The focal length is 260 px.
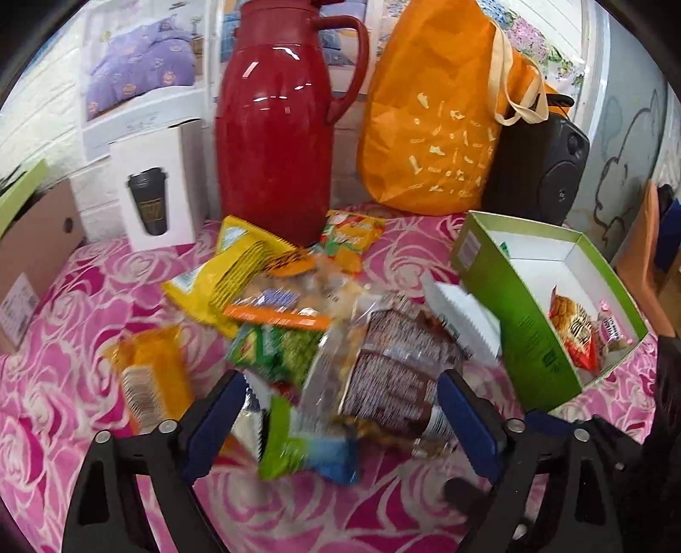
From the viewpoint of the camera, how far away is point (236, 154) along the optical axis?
0.214m

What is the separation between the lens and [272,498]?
0.117 meters

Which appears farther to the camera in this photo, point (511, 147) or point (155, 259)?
point (511, 147)

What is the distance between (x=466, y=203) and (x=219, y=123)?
364 mm

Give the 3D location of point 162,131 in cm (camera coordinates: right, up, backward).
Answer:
(-18.1, 16.9, -17.7)

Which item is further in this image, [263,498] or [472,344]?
[472,344]

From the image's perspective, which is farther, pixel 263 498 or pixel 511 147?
pixel 511 147

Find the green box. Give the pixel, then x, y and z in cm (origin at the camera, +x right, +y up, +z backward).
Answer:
[510, 306], at (14.8, -0.6, -19.6)

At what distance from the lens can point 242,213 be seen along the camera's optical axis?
256 millimetres

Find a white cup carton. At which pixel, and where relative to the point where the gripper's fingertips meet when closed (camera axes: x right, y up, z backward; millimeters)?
[157,191], offset (-203, 153, -88)

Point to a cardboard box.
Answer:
(33, 246)

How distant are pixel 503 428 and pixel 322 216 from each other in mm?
274

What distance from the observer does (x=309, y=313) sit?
0.511 ft

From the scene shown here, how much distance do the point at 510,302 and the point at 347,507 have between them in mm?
203

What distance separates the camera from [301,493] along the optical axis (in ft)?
0.400

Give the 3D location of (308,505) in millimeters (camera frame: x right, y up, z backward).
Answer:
(-20, -121, -117)

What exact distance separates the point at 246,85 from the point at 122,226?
12.35 inches

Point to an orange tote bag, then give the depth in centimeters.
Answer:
(438, 127), 25.5 centimeters

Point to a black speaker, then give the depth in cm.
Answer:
(548, 170), 24.7 cm

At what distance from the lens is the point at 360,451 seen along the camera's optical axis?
144 millimetres

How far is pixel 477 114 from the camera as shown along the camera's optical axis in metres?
0.255

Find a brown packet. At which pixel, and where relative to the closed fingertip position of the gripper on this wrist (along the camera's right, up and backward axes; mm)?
(396, 374), offset (30, -7, -7)

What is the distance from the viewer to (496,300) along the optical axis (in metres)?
0.216
